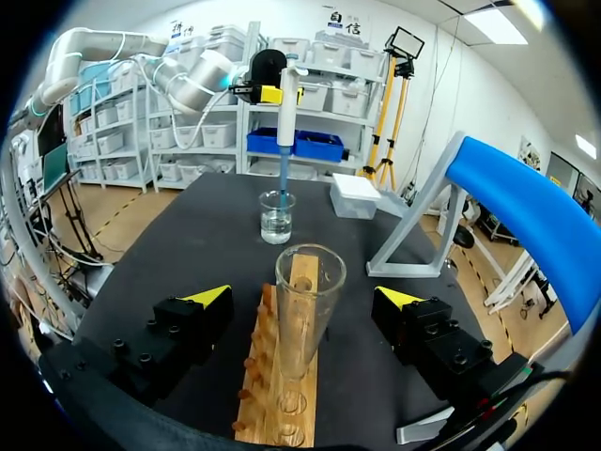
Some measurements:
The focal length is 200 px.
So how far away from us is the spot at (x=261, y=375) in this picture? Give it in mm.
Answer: It's about 159 mm away.
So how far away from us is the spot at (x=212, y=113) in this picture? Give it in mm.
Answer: It's about 1889 mm away.
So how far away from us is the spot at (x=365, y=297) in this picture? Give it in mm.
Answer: It's about 286 mm away.
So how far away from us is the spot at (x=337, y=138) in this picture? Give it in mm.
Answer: It's about 1967 mm away.
